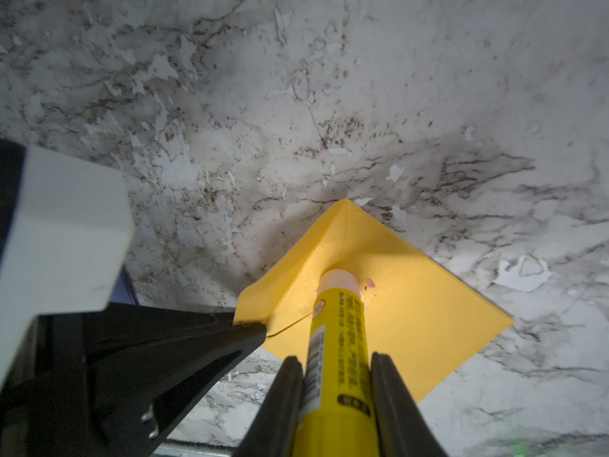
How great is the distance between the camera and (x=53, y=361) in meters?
0.098

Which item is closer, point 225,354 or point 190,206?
point 225,354

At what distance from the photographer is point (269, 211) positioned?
0.143 m

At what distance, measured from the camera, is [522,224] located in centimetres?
11.3

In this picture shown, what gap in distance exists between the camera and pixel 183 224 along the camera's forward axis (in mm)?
159

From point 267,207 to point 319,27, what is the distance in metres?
0.082

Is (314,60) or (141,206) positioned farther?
(141,206)

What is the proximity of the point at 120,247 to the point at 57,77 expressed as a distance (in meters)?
0.137

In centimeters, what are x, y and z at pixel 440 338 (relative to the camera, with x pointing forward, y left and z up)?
(14.0, -7.9, -5.9)

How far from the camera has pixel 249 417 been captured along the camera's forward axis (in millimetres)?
206

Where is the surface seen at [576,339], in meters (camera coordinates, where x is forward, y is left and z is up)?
(0.124, -0.148, -0.056)

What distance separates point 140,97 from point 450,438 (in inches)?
10.65

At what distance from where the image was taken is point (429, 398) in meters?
0.160

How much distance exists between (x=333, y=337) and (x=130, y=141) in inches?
5.73

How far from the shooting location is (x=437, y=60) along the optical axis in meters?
0.101

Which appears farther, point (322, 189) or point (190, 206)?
point (190, 206)

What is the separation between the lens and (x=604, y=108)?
3.59 inches

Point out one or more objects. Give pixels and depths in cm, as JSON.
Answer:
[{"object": "pink fleck", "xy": [369, 282], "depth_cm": 13.2}, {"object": "envelope", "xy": [418, 317], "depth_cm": 13.7}, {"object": "glue stick", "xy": [337, 339], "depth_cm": 8.2}, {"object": "desk", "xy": [357, 99], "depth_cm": 11.4}]
